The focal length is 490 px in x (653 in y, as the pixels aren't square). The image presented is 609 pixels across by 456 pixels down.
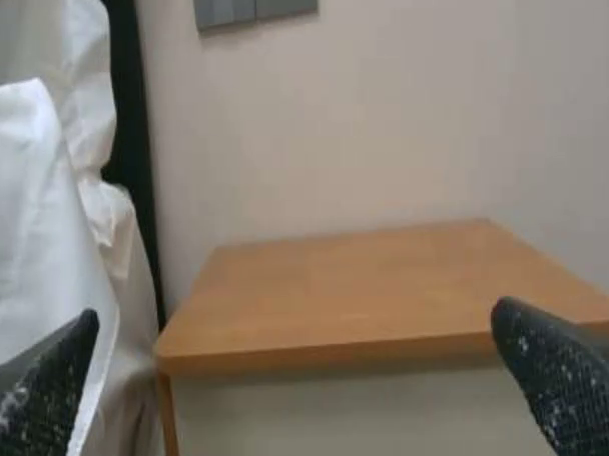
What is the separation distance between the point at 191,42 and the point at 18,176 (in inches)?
21.88

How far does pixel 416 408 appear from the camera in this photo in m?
0.44

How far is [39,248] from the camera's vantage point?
0.18m

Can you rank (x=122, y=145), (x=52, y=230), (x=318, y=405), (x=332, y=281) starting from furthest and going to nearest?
(x=122, y=145), (x=332, y=281), (x=318, y=405), (x=52, y=230)

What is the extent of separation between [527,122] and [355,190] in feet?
0.81

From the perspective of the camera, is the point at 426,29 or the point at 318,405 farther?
the point at 426,29

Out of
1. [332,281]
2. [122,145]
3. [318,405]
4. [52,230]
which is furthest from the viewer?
[122,145]

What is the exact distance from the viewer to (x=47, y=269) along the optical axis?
18.0cm

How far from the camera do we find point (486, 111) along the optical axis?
0.72 metres

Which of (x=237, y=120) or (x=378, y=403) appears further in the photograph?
(x=237, y=120)

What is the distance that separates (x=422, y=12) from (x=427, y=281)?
320 mm

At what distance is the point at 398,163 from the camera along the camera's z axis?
731 millimetres

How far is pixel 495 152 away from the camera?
2.398ft

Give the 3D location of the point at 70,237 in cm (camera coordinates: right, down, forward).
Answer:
(-9.3, 0.3, 18.5)

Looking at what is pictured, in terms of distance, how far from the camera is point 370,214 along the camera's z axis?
0.74 metres

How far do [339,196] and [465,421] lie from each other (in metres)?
0.35

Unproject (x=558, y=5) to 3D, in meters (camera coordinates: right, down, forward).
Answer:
(0.334, -0.220, 0.701)

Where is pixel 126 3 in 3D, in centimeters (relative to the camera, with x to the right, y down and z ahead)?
(-24.4, -23.0, 66.3)

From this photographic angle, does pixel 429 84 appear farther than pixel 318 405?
Yes

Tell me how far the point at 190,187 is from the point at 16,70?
278mm

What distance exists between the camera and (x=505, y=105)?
721 millimetres

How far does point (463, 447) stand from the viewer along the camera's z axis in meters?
0.45

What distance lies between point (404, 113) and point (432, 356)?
36.7cm
